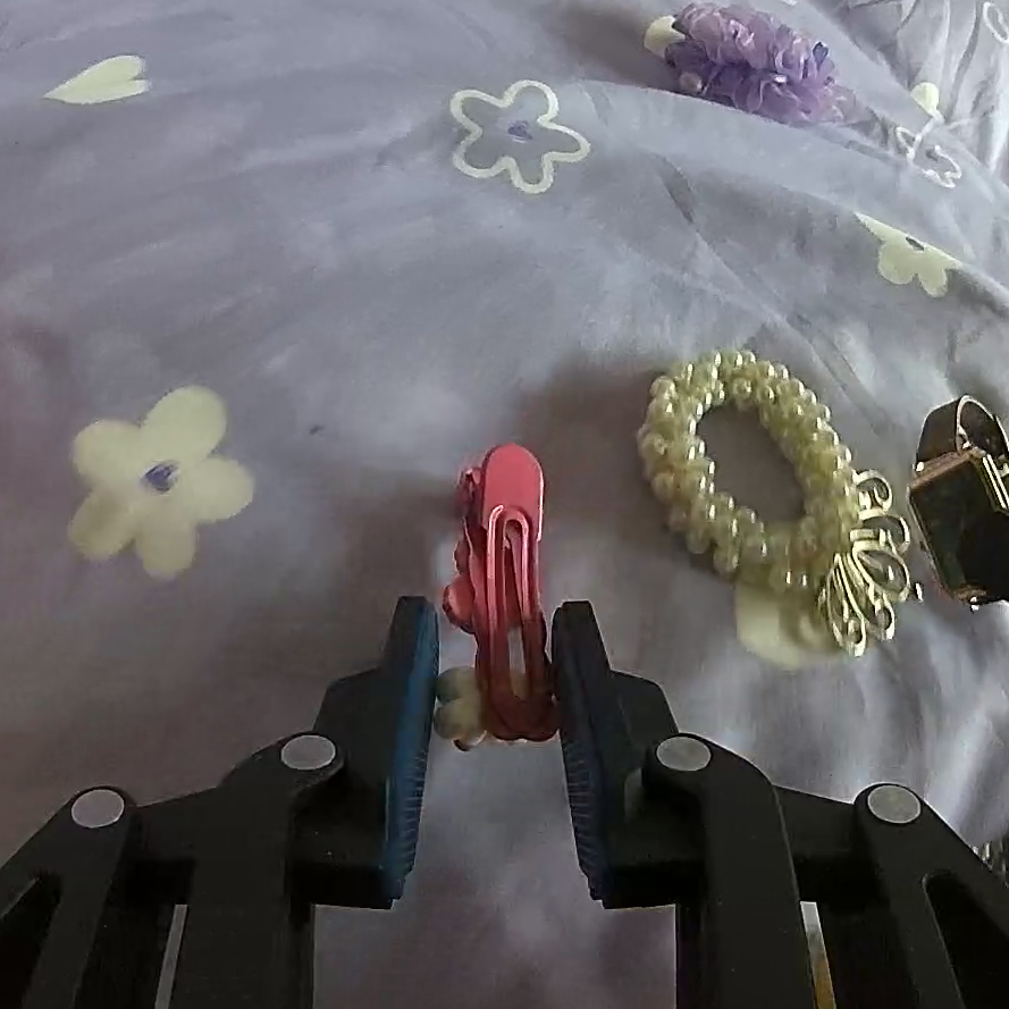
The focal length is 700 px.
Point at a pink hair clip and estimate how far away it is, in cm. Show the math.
Pixel: (507, 572)
Edge pixels: (484, 455), (500, 740)
Apparent span = √((500 - 484)² + (740 - 455)²) = 285 px
Actual span ≈ 5.2 cm
Distance from the camera = focal length · actual span / apparent span = 700 · 5.2 / 285 = 12.8 cm
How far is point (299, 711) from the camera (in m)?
0.122
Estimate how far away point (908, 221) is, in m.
0.229
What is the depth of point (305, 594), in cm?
13.3
